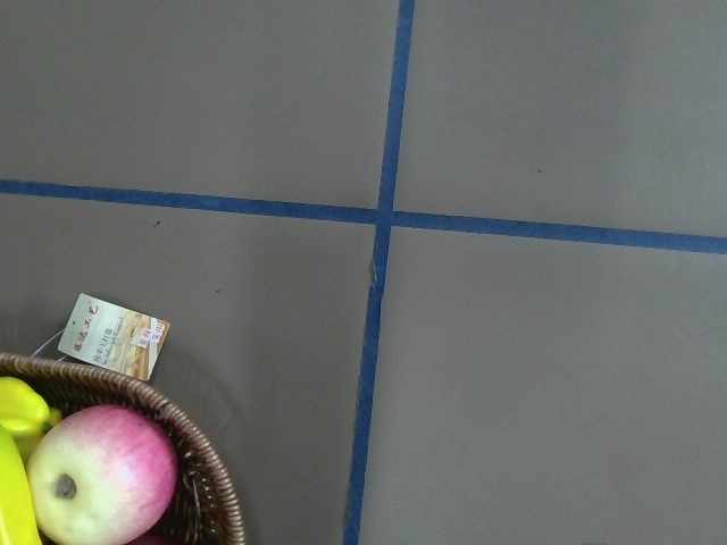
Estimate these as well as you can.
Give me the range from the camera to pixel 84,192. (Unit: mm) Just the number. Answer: 378
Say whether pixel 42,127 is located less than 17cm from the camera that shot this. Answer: nope
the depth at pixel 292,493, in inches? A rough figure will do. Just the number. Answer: 14
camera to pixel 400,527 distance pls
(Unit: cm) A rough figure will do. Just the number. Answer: 34
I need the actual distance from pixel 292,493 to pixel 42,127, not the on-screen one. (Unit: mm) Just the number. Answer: 318
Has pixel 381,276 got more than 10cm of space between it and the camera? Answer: yep
